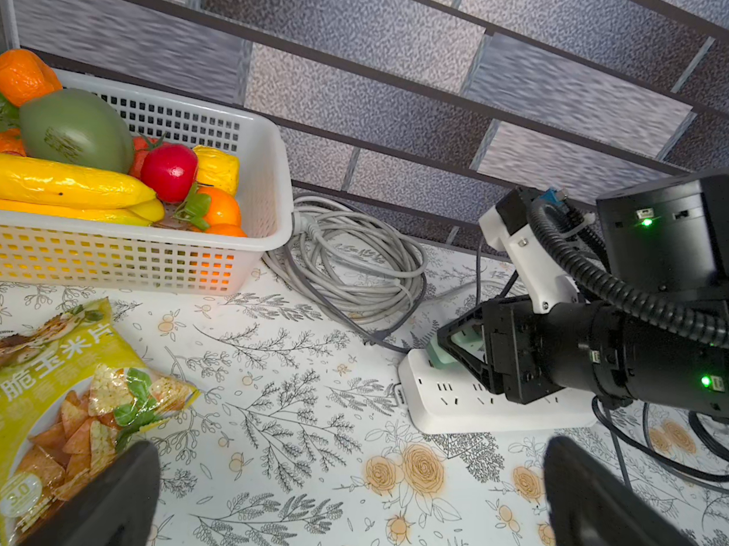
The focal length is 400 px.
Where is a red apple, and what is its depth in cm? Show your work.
Location: (171, 171)
Opposite edges: (159, 199), (179, 144)
Apparent size = √((179 − 159)² + (199 − 144)²) = 59 px
True size ≈ 6.0 cm
Depth = focal length × true size / apparent size = 400 × 6.0 / 59 = 40.7 cm
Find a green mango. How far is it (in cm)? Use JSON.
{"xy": [77, 130], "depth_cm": 37.4}
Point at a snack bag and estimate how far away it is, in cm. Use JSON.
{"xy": [47, 400], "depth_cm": 25.9}
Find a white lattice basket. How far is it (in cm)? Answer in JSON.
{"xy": [33, 255], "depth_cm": 32.7}
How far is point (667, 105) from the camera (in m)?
0.581
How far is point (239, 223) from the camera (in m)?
0.437
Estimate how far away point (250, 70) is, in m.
0.510
